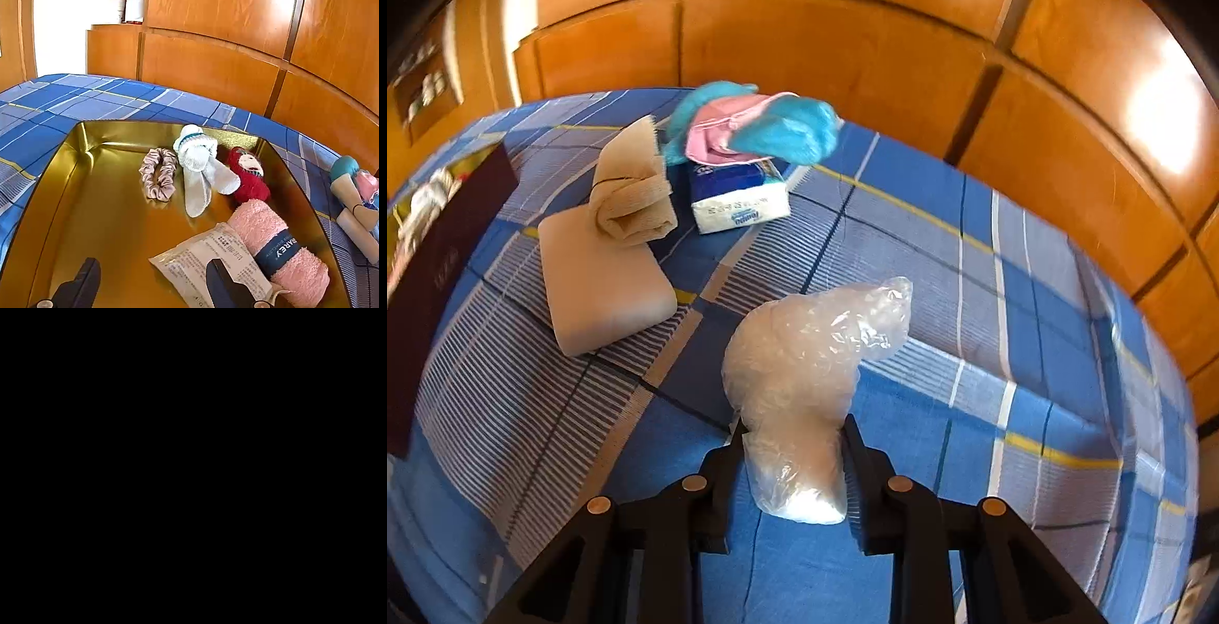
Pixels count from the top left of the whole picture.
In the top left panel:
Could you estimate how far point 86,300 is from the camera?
0.069 m

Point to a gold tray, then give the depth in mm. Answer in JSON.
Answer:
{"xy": [96, 225], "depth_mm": 199}

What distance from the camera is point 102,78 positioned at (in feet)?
1.968

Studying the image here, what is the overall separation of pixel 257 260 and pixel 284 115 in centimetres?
44.5

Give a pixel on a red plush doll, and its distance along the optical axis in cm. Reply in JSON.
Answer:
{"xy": [248, 178], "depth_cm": 26.0}

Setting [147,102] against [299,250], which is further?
[147,102]

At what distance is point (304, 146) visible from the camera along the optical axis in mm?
461

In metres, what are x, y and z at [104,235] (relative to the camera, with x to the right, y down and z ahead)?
(-0.082, 0.077, 0.191)

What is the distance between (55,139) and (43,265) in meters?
0.225

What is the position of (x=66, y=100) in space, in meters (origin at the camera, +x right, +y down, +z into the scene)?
(-0.273, -0.138, 0.448)

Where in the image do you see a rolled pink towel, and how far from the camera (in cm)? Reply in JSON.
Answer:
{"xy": [277, 251], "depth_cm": 17.5}

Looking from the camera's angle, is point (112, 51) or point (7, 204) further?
point (112, 51)

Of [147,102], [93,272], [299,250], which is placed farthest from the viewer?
[147,102]

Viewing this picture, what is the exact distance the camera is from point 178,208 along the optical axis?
23.9cm

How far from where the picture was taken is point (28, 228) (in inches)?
5.36

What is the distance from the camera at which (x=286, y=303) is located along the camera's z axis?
156 millimetres

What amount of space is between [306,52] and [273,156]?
1.099 ft

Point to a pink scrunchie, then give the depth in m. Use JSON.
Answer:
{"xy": [158, 177], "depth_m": 0.246}

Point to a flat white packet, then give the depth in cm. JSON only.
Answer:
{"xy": [194, 267], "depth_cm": 16.2}

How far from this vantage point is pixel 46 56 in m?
1.318

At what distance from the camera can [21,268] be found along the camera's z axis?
113mm

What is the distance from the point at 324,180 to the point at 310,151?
0.336 ft
